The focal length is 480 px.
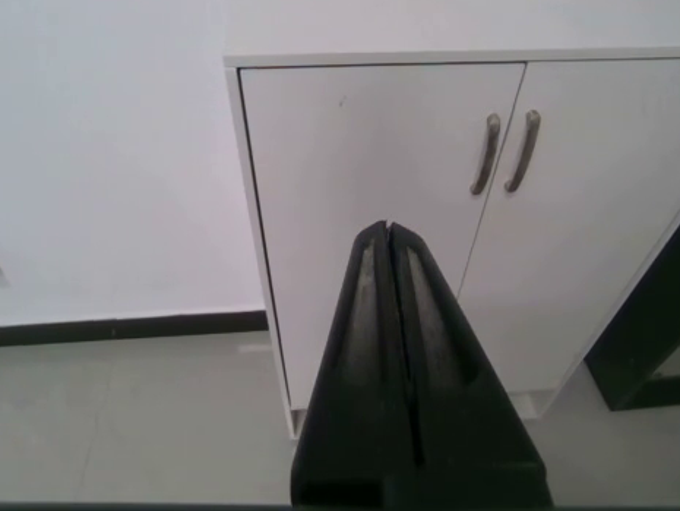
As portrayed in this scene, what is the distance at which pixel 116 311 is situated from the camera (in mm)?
1006

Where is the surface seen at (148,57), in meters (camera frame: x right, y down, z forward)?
(-0.253, -0.262, 0.643)

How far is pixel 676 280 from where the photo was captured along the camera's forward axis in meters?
0.762

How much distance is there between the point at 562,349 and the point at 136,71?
2.454 ft

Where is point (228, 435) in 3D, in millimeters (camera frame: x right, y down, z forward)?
(-214, 345, 930)

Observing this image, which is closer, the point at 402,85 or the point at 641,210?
the point at 402,85

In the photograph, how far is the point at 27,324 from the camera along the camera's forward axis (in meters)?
1.012

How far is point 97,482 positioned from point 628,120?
38.83 inches

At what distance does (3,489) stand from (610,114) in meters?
1.098

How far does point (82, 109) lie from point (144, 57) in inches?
4.97

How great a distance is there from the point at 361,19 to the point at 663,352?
74.8cm

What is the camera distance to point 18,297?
0.955 m

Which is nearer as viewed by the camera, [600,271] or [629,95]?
[629,95]

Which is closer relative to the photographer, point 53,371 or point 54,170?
point 54,170

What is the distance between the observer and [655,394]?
3.065ft

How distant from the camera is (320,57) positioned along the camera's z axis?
1.197 feet

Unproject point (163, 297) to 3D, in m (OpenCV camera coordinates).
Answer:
(-0.360, 0.085, 0.988)

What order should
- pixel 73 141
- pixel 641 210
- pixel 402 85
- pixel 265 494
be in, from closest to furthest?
pixel 402 85 → pixel 641 210 → pixel 73 141 → pixel 265 494

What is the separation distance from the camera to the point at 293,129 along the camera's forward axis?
1.335 ft

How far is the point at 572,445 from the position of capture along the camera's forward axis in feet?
3.068

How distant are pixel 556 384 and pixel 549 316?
0.239 m

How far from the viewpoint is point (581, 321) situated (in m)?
0.701

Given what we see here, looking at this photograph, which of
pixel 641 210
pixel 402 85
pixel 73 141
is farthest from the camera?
pixel 73 141
